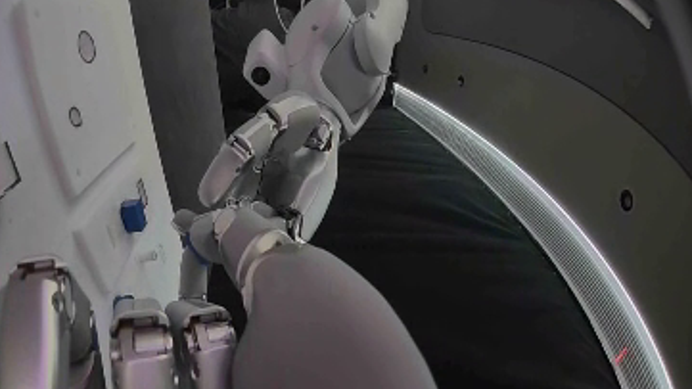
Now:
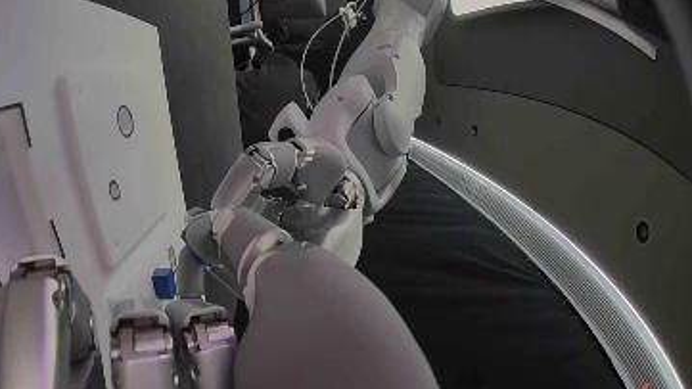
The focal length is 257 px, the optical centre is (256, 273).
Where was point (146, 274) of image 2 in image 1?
[113, 206]
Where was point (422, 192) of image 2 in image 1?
[403, 139]
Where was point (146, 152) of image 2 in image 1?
[110, 80]
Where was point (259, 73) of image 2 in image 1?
[237, 12]
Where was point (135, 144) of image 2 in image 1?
[97, 70]
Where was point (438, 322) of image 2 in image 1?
[416, 266]
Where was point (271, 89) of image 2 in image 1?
[248, 27]
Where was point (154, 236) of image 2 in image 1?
[121, 167]
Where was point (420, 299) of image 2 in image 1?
[399, 243]
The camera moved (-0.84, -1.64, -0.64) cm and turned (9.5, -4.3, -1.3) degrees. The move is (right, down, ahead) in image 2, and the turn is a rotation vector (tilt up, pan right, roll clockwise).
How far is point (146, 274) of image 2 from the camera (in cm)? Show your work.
Same point in image 1: (113, 206)
Lens distortion: too large to triangulate
Estimated depth ≈ 21.8 cm
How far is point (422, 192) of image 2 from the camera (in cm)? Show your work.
Same point in image 1: (403, 139)
Lens distortion: too large to triangulate
Estimated depth ≈ 177.2 cm
